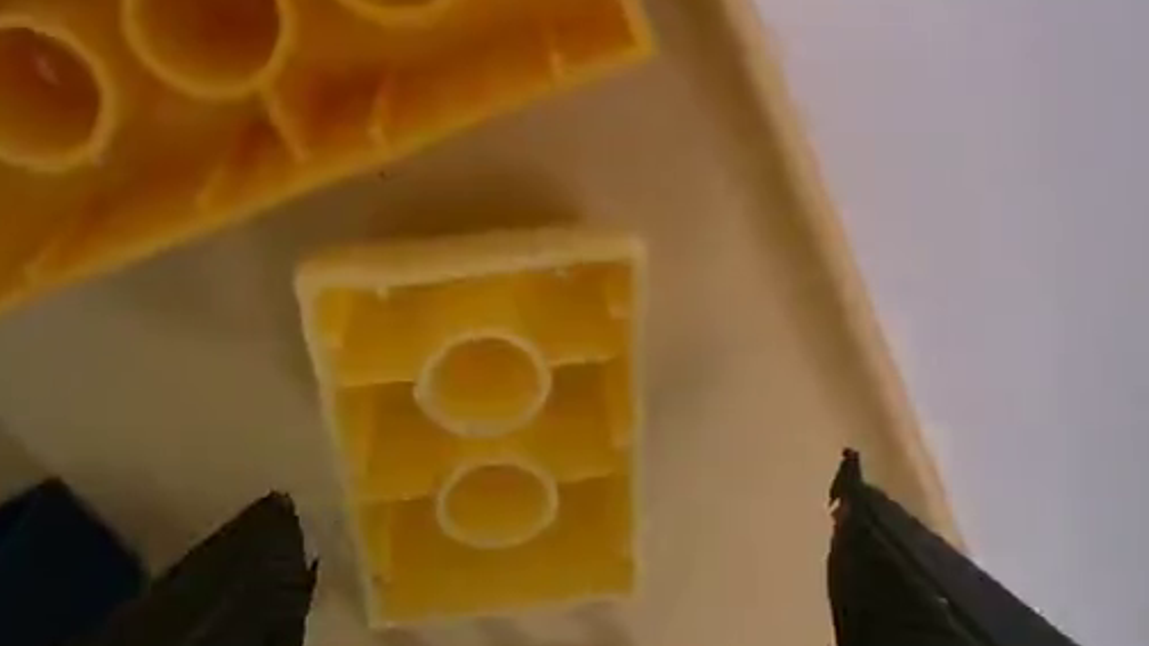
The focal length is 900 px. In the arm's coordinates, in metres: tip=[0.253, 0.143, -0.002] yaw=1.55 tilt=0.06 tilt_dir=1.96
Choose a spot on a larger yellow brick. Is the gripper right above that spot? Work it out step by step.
Larger yellow brick: pixel (209, 19)
Spot straight below the gripper: (568, 522)
Error right in the image ≈ -0.030 m
Error up in the image ≈ 0.054 m
Image right, in the arm's axes = (cos(yaw), sin(yaw)) = (cos(1.55), sin(1.55)) = (0.021, 1.000)
Image up, in the arm's axes = (-sin(yaw), cos(yaw)) = (-1.000, 0.021)
Move = error right × image right + error up × image up = -0.030 × (0.021, 1.000) + 0.054 × (-1.000, 0.021) = (-0.055, -0.029) m
Target = tip + move = (0.253, 0.143) + (-0.055, -0.029) = (0.198, 0.114) m
Distance to move = √((-0.055)² + (-0.029)²) = 0.062 m
Lined up (within 0.02 m)? 0.062 ≥ 0.02, so no
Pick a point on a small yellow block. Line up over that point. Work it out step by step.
Small yellow block: pixel (494, 437)
Spot straight below the gripper: (568, 522)
Error right in the image ≈ -0.007 m
Error up in the image ≈ 0.011 m
Image right, in the arm's axes = (cos(yaw), sin(yaw)) = (cos(1.55), sin(1.55)) = (0.021, 1.000)
Image up, in the arm's axes = (-sin(yaw), cos(yaw)) = (-1.000, 0.021)
Move = error right × image right + error up × image up = -0.007 × (0.021, 1.000) + 0.011 × (-1.000, 0.021) = (-0.011, -0.007) m
Target = tip + move = (0.253, 0.143) + (-0.011, -0.007) = (0.242, 0.136) m
Distance to move = √((-0.011)² + (-0.007)²) = 0.013 m
Lined up before the move (within 0.02 m)? 0.013 < 0.02, so yes
